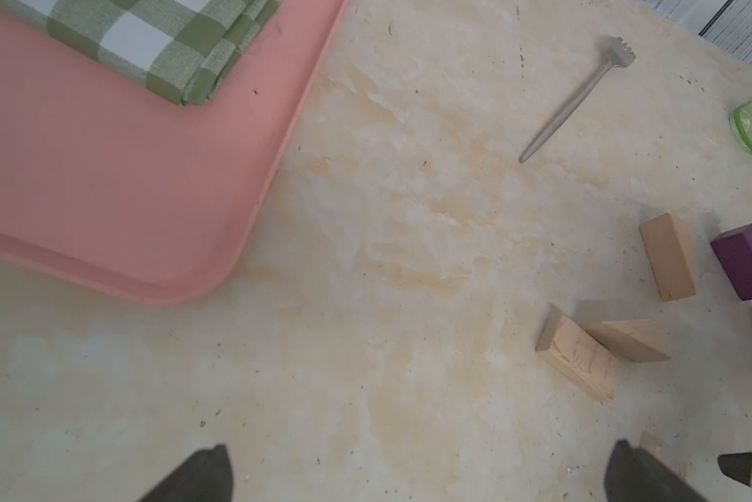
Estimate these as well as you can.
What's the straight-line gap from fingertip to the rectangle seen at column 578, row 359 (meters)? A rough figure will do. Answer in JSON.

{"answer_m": 0.22}

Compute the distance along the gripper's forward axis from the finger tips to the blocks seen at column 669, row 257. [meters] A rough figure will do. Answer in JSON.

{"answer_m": 0.21}

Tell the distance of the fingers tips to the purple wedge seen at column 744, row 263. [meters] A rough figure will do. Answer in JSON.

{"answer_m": 0.40}

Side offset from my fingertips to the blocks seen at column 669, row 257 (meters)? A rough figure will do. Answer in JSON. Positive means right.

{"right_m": 0.22}

